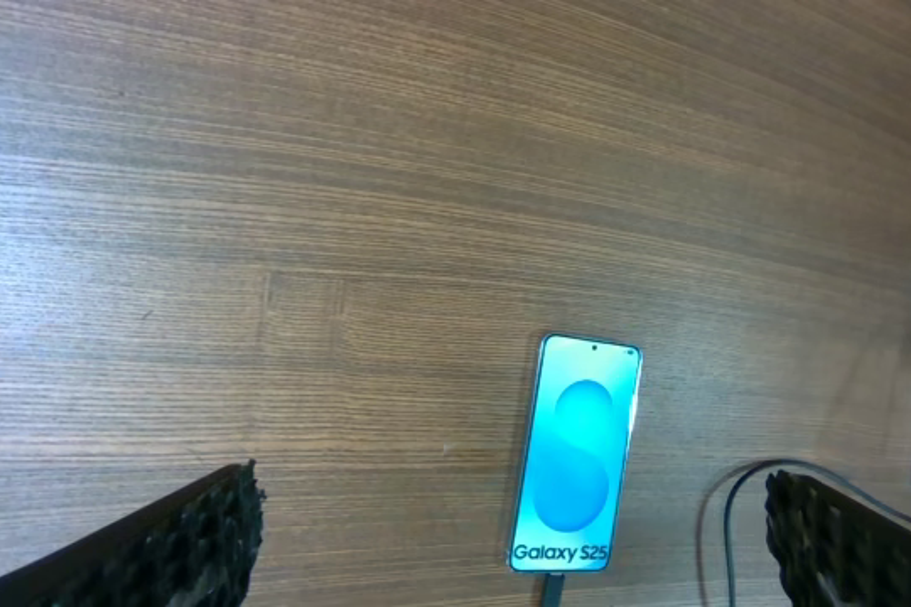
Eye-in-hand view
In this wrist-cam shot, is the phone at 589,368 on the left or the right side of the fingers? Right.
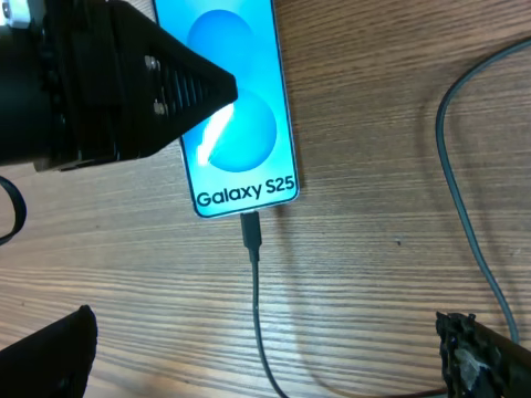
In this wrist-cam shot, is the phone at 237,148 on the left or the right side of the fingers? Left.
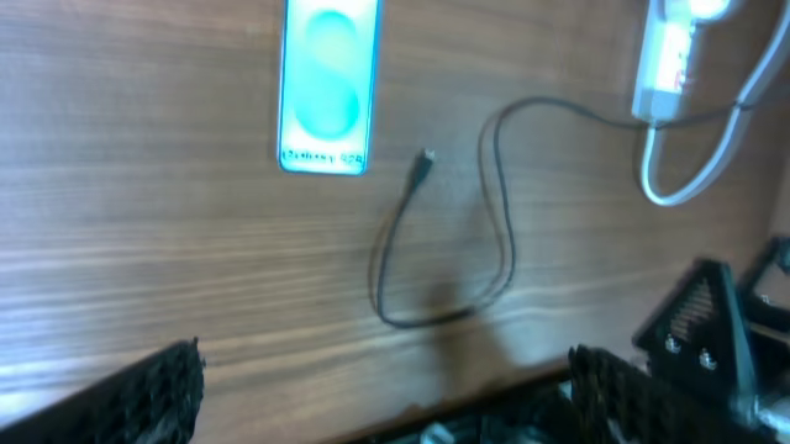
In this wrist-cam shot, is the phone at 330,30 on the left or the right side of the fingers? Left.
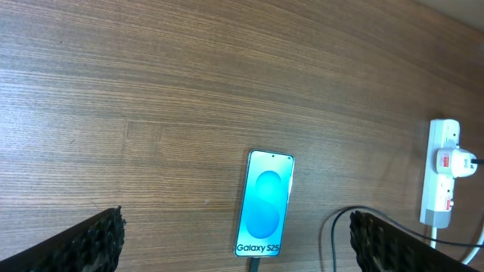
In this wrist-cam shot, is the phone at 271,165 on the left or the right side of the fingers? Right.
